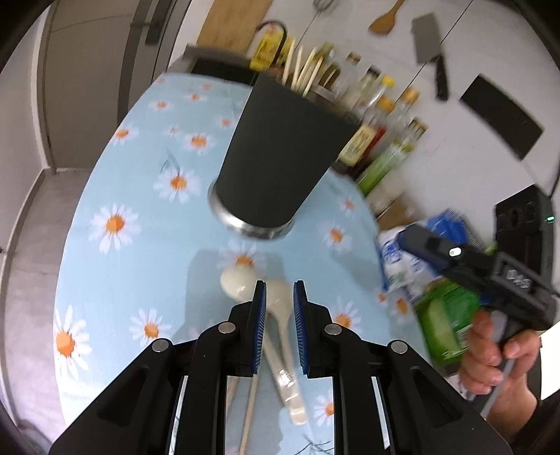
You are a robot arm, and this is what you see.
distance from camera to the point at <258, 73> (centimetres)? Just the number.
84.0
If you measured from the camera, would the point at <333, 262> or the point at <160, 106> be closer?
point at <333, 262>
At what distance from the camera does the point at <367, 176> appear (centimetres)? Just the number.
41.5
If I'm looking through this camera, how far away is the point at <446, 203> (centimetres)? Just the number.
31.3
